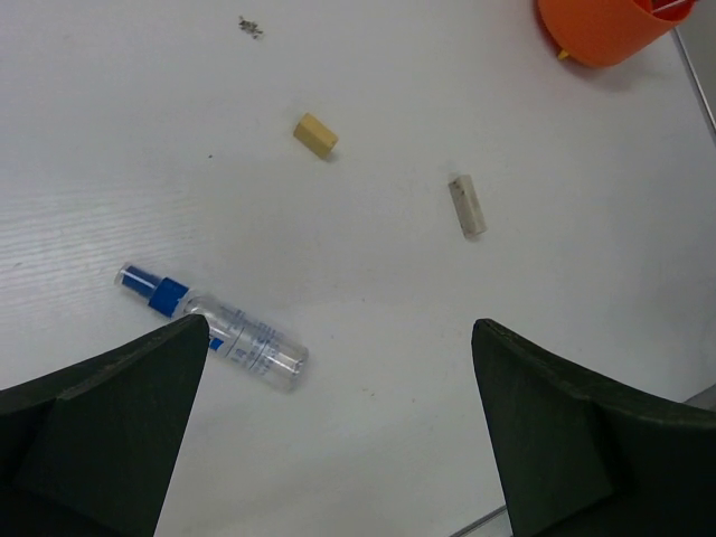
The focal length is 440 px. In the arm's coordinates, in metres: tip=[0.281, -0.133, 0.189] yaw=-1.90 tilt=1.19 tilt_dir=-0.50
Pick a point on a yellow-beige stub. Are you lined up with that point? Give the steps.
Yellow-beige stub: pixel (316, 133)
Going straight down, the gripper lands at: (254, 358)
Error right in the picture ≈ 0.036 m
Error up in the picture ≈ 0.174 m
Picture right, in the arm's axes = (cos(yaw), sin(yaw)) = (cos(-1.90), sin(-1.90)) = (-0.323, -0.946)
Picture up, in the arm's axes = (-sin(yaw), cos(yaw)) = (0.946, -0.323)
Move = error right × picture right + error up × picture up = 0.036 × (-0.323, -0.946) + 0.174 × (0.946, -0.323) = (0.153, -0.090) m
Target = tip + move = (0.281, -0.133) + (0.153, -0.090) = (0.434, -0.223) m
Distance to move = √(0.153² + (-0.090)²) = 0.178 m
Lined up (within 0.02 m)? 0.178 ≥ 0.02, so no
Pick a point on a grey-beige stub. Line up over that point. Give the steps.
Grey-beige stub: pixel (468, 206)
Going straight down, the gripper lands at: (254, 358)
Error right in the picture ≈ 0.180 m
Error up in the picture ≈ 0.140 m
Picture right, in the arm's axes = (cos(yaw), sin(yaw)) = (cos(-1.90), sin(-1.90)) = (-0.323, -0.946)
Picture up, in the arm's axes = (-sin(yaw), cos(yaw)) = (0.946, -0.323)
Move = error right × picture right + error up × picture up = 0.180 × (-0.323, -0.946) + 0.140 × (0.946, -0.323) = (0.074, -0.215) m
Target = tip + move = (0.281, -0.133) + (0.074, -0.215) = (0.355, -0.348) m
Distance to move = √(0.074² + (-0.215)²) = 0.227 m
Lined up before moving (within 0.02 m)? 0.227 ≥ 0.02, so no
